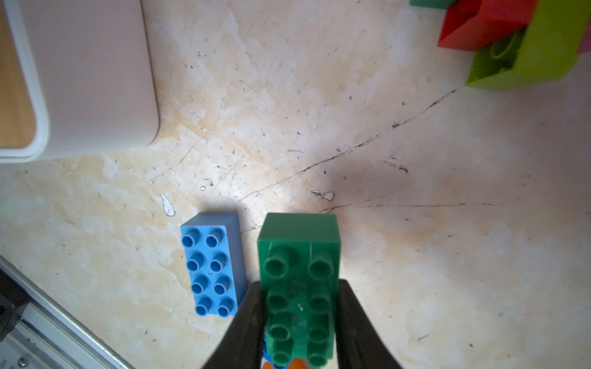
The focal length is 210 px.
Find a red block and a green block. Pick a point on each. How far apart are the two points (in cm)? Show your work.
Red block: pixel (479, 22), depth ≈ 8.6 cm
Green block: pixel (298, 239), depth ≈ 7.9 cm
Gap across the image ≈ 11.1 cm
Depth gap = 8.6 - 7.9 = 0.7 cm
Distance = √(gap across the image² + depth gap²) = √(11.1² + 0.7²) = 11.1 cm
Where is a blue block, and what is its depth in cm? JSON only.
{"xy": [210, 233], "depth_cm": 13.0}
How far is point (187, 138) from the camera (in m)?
0.14
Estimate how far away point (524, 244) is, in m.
0.13
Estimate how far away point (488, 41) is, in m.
0.10
